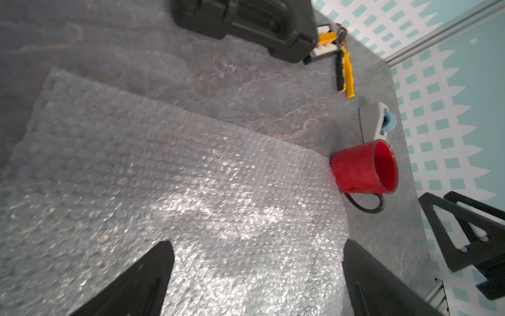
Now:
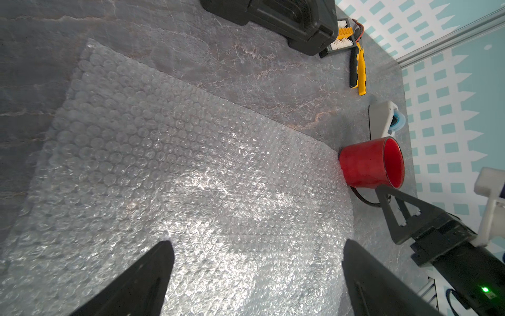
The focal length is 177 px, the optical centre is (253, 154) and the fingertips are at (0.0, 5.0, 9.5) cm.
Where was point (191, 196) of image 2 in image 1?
[170, 221]
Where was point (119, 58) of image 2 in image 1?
[87, 84]
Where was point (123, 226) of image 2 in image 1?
[94, 262]
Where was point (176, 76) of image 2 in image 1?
[150, 97]
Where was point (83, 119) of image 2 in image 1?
[46, 151]
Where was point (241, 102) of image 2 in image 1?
[222, 117]
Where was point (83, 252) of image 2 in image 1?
[47, 295]
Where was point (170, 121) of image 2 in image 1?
[144, 144]
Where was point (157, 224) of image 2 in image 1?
[132, 255]
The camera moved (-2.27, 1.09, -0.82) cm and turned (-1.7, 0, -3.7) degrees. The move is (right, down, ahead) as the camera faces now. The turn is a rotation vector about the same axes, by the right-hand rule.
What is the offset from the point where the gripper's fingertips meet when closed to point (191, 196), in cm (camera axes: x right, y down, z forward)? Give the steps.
In image 1: (170, 221)
Lens distortion: small
Corrected for the turn = (170, 221) rotated by (1.7, 0, 3.7) degrees = (167, 210)
Parallax in x = 167 − 191 = -24 px
Pixels from centre = 167 − 253 = -86 px
Depth = (focal length × move right − pixels from centre × move ahead) / parallax = (177 × (-2.27) − (-86) × (-0.82)) / (-24) = (-401.79 − 70.52) / (-24) = -472.31 / (-24) = 19.7 cm
Right of the camera ≈ -7.0 cm
Down from the camera ≈ 4.4 cm
From the fingertips = (right, down, depth) − fingertips = (-7.0, 4.4, 19.7) − (0.0, 5.0, 9.5) = (-7.0, -0.6, 10.2) cm
Between the fingers? no
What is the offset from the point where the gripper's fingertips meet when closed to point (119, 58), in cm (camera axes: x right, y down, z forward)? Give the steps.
In image 1: (87, 84)
Lens distortion: small
Corrected for the turn = (87, 84) rotated by (1.7, 0, 3.7) degrees = (90, 67)
Parallax in x = 90 − 119 = -29 px
Pixels from centre = 90 − 253 = -163 px
Depth = (focal length × move right − pixels from centre × move ahead) / parallax = (177 × (-2.27) − (-163) × (-0.82)) / (-29) = (-401.79 − 133.66) / (-29) = -535.45 / (-29) = 18.5 cm
Right of the camera ≈ -14.1 cm
Down from the camera ≈ -9.4 cm
From the fingertips = (right, down, depth) − fingertips = (-14.1, -9.4, 18.5) − (0.0, 5.0, 9.5) = (-14.1, -14.4, 9.0) cm
Between the fingers? no
